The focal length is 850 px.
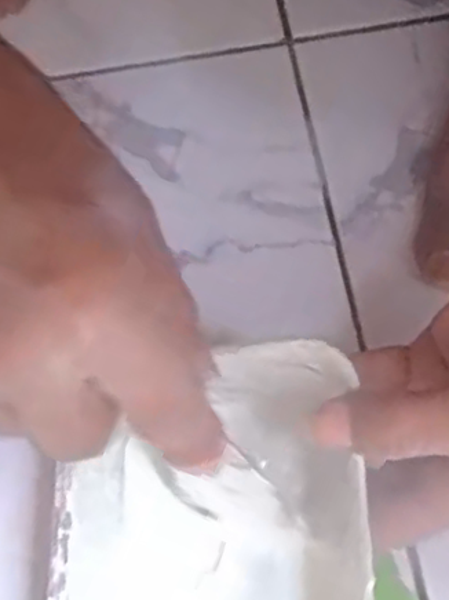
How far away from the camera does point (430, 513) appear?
32.5cm

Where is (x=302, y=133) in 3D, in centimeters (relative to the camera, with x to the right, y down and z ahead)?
(4.6, -9.8, 50.3)

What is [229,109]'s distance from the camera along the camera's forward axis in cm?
51.1

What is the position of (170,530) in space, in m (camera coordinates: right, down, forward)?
(-0.022, 0.096, 0.354)

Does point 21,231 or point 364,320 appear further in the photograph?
point 364,320

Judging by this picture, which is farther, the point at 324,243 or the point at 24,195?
the point at 324,243

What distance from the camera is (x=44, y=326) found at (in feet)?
0.687

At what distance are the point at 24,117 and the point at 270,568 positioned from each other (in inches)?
8.39

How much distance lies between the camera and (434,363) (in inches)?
13.42

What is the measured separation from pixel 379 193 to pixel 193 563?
9.29 inches

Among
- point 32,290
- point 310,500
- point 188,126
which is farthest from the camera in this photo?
point 188,126

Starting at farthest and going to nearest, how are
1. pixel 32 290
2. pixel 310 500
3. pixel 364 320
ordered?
pixel 364 320 > pixel 310 500 > pixel 32 290

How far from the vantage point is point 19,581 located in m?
0.410

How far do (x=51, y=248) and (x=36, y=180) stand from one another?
1.8 centimetres

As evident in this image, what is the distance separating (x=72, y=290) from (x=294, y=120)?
0.326 m

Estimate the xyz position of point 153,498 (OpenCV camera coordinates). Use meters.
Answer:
(-0.029, 0.083, 0.356)

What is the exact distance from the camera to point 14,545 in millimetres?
417

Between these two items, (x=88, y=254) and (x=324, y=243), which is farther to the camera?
(x=324, y=243)

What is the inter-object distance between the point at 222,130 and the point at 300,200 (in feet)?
0.216

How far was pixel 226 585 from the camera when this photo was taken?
0.348 meters

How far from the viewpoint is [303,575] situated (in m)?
0.344

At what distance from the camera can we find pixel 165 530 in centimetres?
35.4

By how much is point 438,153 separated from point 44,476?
0.888 feet
